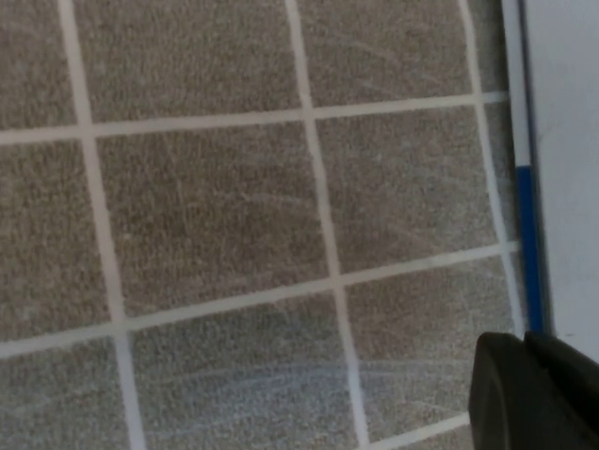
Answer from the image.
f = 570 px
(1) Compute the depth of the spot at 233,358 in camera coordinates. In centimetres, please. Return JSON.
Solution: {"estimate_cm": 14.0}
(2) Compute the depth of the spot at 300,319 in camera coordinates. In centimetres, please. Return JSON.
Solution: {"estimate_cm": 14.7}
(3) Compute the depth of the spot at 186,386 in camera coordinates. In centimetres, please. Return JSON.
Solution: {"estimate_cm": 13.5}
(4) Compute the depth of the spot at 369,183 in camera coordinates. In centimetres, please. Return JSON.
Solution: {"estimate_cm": 16.0}
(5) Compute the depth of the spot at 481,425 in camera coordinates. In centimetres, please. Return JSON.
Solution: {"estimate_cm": 10.9}
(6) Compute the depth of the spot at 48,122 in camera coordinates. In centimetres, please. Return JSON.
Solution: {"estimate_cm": 13.3}
